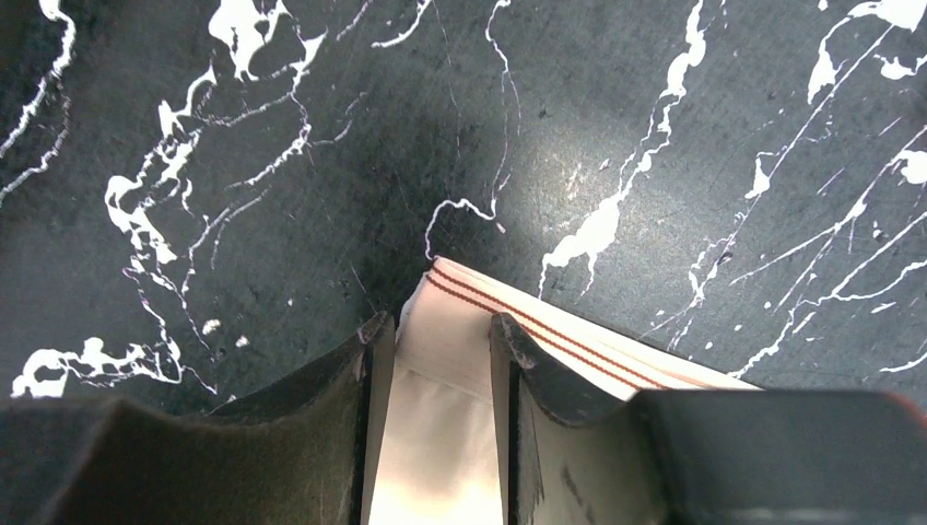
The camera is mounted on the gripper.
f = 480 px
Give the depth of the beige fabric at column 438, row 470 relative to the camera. 16.4 cm
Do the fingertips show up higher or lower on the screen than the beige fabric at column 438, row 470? higher
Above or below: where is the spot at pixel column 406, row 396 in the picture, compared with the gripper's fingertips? below
